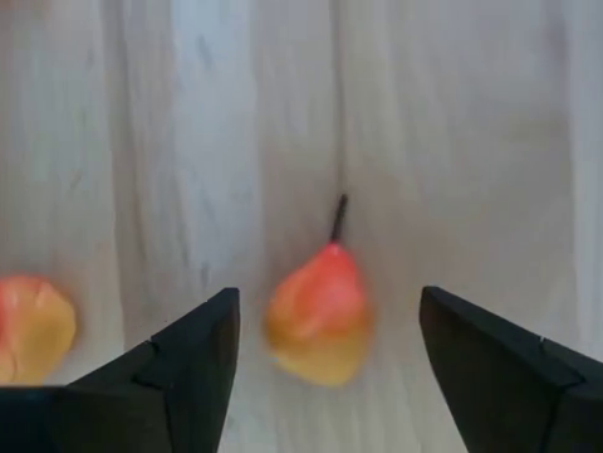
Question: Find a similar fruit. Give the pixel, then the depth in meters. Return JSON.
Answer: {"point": [9, 329], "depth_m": 0.10}

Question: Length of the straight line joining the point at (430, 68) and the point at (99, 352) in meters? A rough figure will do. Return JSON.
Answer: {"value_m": 0.13}

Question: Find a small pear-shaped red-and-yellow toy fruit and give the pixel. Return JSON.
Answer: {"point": [318, 313]}

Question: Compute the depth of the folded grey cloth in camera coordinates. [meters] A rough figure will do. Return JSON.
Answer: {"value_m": null}

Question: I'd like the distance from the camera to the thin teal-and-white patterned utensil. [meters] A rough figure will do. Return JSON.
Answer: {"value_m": null}

